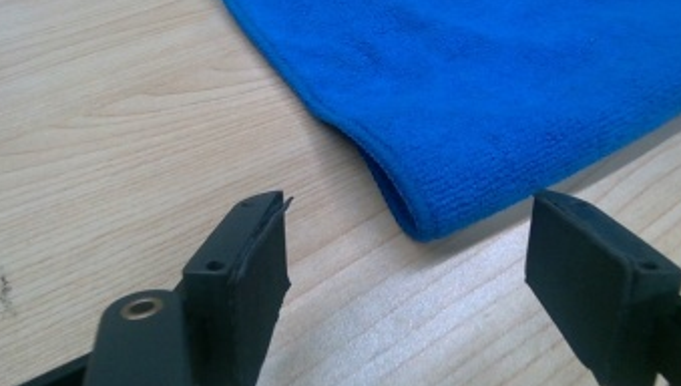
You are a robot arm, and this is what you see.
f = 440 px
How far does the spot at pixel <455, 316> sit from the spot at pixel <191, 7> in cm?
19.3
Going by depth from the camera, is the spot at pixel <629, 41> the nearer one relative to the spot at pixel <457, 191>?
no
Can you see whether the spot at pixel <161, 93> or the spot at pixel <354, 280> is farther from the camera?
spot at pixel <161, 93>
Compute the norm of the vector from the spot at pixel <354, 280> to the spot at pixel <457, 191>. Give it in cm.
4.2
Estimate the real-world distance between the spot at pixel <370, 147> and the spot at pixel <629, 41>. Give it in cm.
14.2
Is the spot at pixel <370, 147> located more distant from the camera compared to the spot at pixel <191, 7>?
no
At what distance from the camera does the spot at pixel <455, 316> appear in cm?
13.0
